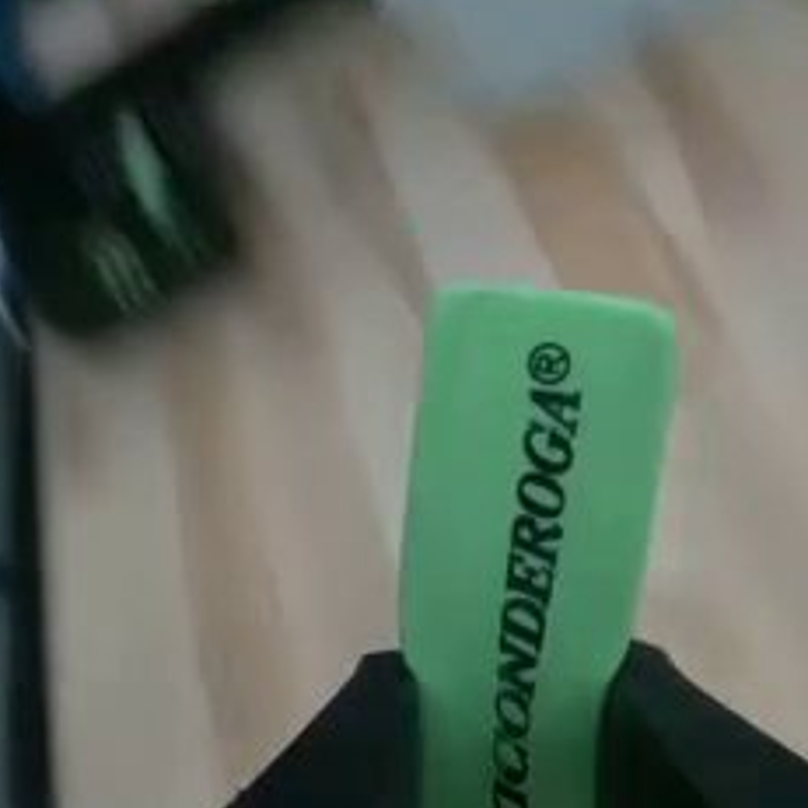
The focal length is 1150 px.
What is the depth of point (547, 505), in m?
0.10
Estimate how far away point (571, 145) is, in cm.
46.3
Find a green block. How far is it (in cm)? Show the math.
Pixel: (533, 582)
Endpoints: (400, 572), (639, 601)
Size in pixels = √((639 - 400)² + (601 - 572)²) = 241 px
Actual size ≈ 2.1 cm
Depth = focal length × actual size / size in pixels = 1150 × 2.1 / 241 = 10.0 cm
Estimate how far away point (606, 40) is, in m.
0.47
